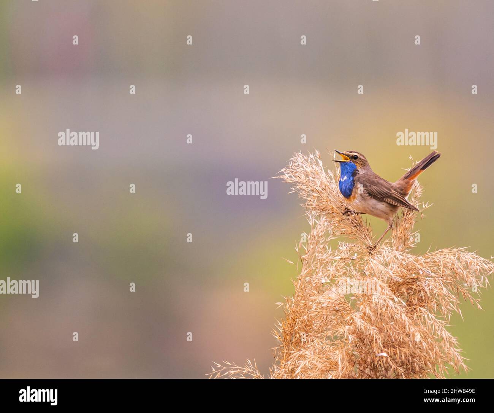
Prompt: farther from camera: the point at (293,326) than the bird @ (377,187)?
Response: No

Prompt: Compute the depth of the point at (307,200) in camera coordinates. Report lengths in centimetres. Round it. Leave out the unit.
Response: 59

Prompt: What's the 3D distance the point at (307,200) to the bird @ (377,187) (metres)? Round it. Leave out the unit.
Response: 0.13

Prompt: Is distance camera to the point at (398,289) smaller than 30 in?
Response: Yes

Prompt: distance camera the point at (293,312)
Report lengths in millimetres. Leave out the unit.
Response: 554

